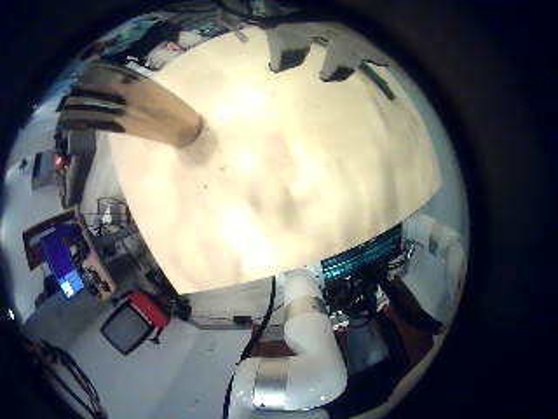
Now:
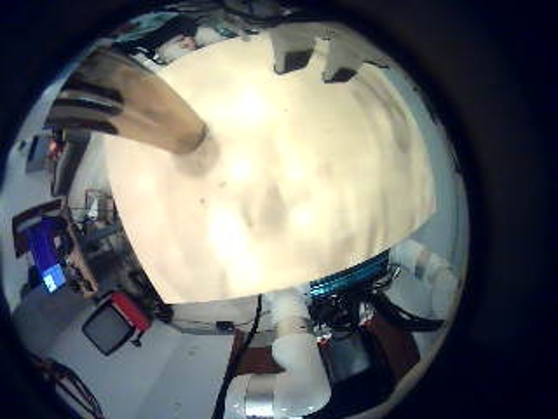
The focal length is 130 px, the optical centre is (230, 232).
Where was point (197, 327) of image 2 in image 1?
[215, 323]
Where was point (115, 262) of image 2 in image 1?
[132, 264]
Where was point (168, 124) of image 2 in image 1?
[166, 119]
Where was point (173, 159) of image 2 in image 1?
[175, 152]
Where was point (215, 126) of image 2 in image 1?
[213, 120]
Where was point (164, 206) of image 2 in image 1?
[172, 197]
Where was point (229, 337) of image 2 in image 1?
[246, 332]
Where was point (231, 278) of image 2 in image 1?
[242, 262]
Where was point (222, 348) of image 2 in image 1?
[239, 343]
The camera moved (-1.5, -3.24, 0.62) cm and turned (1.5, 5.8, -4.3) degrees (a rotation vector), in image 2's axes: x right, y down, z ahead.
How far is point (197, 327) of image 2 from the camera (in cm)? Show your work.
Same point in image 1: (215, 323)
Lens distortion: too large to triangulate
Estimated depth ≈ 153.3 cm
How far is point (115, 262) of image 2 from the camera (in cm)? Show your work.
Same point in image 1: (132, 264)
Lens distortion: too large to triangulate
Estimated depth ≈ 153.2 cm
